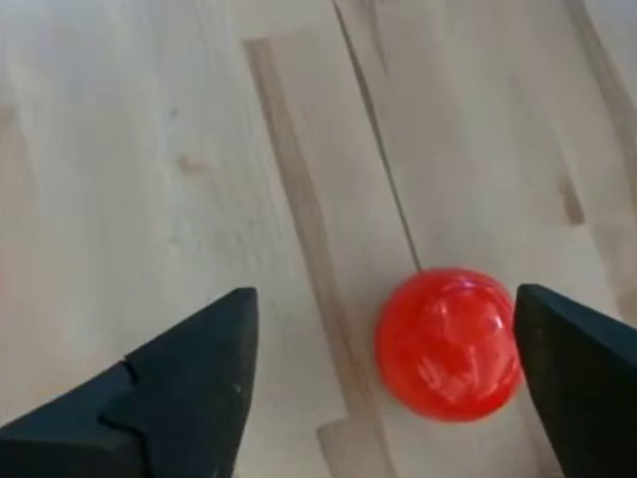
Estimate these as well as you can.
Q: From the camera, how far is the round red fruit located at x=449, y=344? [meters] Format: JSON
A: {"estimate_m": 0.186}
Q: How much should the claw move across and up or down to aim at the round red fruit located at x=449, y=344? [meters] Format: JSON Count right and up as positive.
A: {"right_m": 0.023, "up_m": -0.047}
